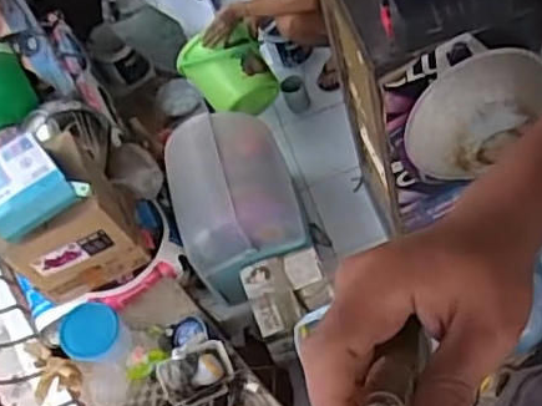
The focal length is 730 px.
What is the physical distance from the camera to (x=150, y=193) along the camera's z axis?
2.284m

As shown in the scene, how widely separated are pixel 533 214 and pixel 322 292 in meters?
1.815

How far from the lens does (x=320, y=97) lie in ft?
8.938

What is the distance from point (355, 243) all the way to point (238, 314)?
17.50 inches

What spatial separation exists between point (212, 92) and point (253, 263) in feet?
1.973

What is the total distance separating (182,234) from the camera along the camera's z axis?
2166 millimetres

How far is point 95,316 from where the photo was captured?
6.350ft

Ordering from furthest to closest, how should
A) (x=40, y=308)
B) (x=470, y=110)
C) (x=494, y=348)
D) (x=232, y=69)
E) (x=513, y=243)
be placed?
(x=232, y=69), (x=40, y=308), (x=470, y=110), (x=513, y=243), (x=494, y=348)

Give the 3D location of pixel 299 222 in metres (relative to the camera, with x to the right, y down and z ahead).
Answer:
(0.092, 0.060, 2.269)

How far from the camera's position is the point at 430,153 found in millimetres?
1425

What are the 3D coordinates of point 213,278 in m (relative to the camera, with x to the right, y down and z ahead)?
(-0.165, 0.229, 2.258)

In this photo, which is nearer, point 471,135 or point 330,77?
point 471,135

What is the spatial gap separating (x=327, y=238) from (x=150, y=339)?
0.704 m

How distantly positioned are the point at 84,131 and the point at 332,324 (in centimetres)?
199.9

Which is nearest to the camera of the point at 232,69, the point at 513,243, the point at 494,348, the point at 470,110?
the point at 494,348

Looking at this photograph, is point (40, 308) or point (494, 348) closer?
point (494, 348)

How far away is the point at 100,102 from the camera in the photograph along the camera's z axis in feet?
8.375

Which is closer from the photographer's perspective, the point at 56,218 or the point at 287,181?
the point at 56,218

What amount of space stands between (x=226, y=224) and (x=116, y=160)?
0.391 metres

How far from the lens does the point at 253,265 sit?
215.8cm

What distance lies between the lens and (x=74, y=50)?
8.588ft

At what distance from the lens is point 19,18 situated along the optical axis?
265.1 cm

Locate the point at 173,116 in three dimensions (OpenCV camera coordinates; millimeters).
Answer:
(-352, -322, 2900)
